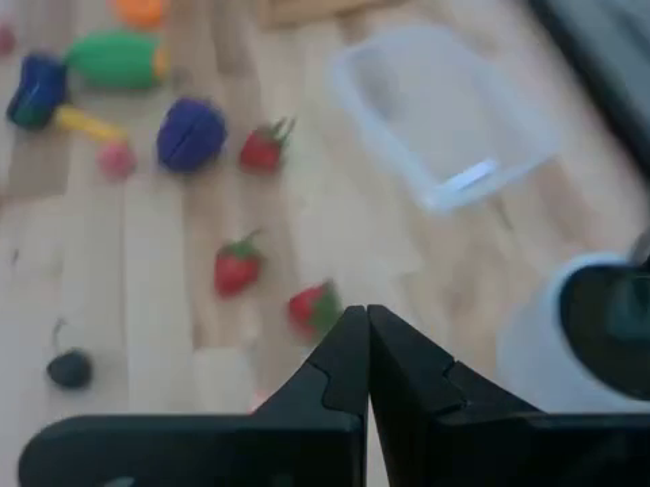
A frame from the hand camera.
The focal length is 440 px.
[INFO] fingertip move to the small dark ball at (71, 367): 16.6 cm left / 10.9 cm down / 13.0 cm forward
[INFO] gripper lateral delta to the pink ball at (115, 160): 17.6 cm left
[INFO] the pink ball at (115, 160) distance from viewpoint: 34.9 cm
